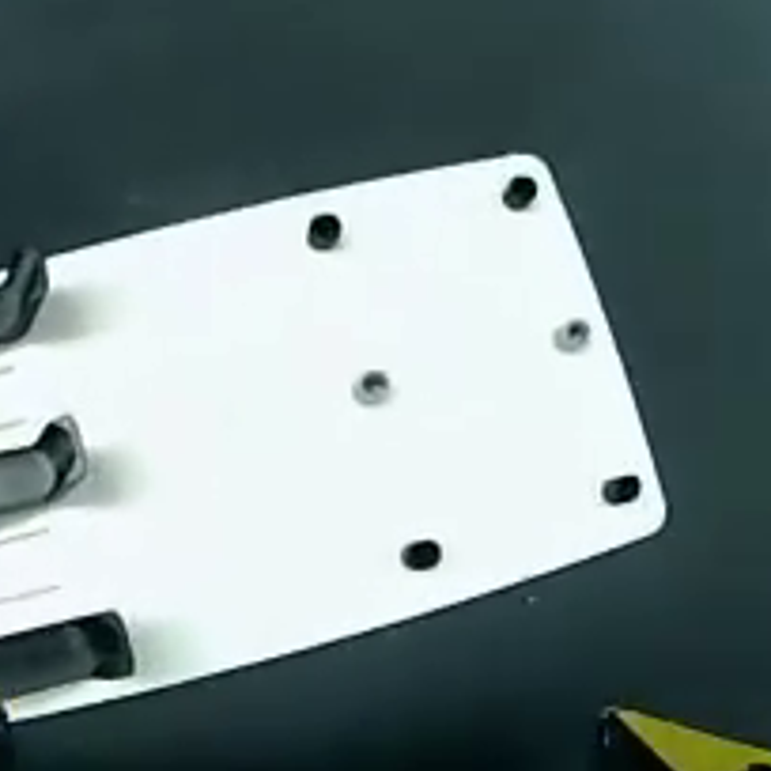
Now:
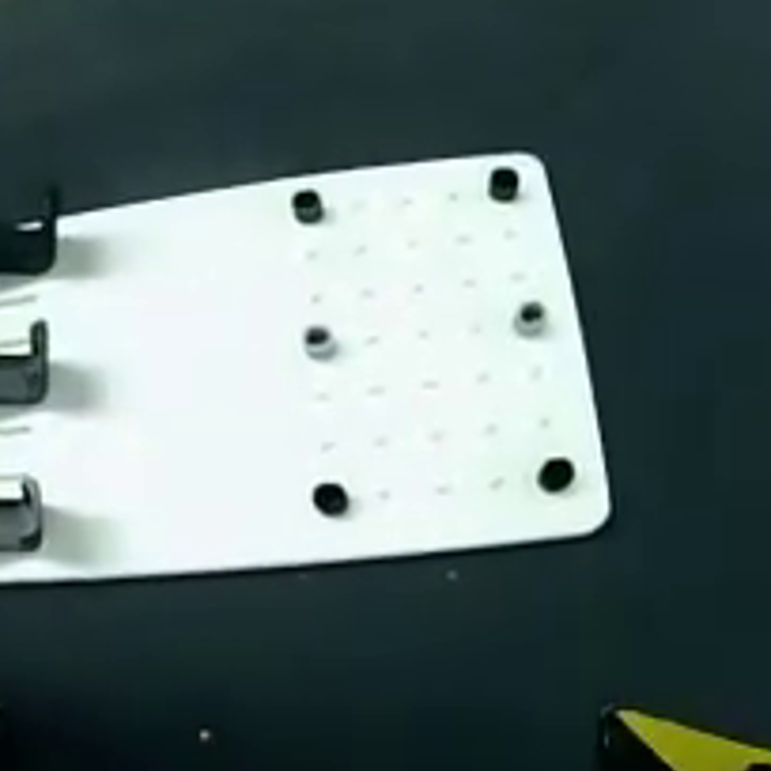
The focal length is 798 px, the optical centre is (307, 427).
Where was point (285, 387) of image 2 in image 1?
[343, 440]
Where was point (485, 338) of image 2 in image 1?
[532, 359]
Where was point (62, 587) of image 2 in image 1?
[128, 703]
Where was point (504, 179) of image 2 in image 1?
[521, 187]
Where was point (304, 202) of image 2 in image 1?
[321, 228]
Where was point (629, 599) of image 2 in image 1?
[700, 598]
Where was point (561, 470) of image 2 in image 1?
[628, 486]
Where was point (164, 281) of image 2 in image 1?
[172, 335]
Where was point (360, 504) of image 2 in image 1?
[447, 553]
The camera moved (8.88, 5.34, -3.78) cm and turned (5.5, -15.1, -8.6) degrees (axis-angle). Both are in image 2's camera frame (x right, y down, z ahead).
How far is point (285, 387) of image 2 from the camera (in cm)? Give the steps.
In image 1: (343, 440)
Lens distortion: small
With the camera's turn undone = (343, 440) rotated by (-5.5, 15.1, 8.6) degrees = (553, 542)
Disparity in x = 553 - 285 = 268 px
Pixels from centre = 553 - 307 = 246 px
Depth = (focal length * move right - pixels from centre * move ahead) / disparity = (798 * 8.88 - 246 * (-3.78)) / 268 = (7086.24 - (-929.88)) / 268 = 8016.12 / 268 = 29.9 cm
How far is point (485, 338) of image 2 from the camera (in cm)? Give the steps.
In image 1: (532, 359)
Lens distortion: small
With the camera's turn undone = (532, 359) rotated by (-5.5, 15.1, 8.6) degrees = (785, 488)
Disparity in x = 785 - 485 = 300 px
Pixels from centre = 785 - 307 = 478 px
Depth = (focal length * move right - pixels from centre * move ahead) / disparity = (798 * 8.88 - 478 * (-3.78)) / 300 = (7086.24 - (-1806.84)) / 300 = 8893.08 / 300 = 29.6 cm
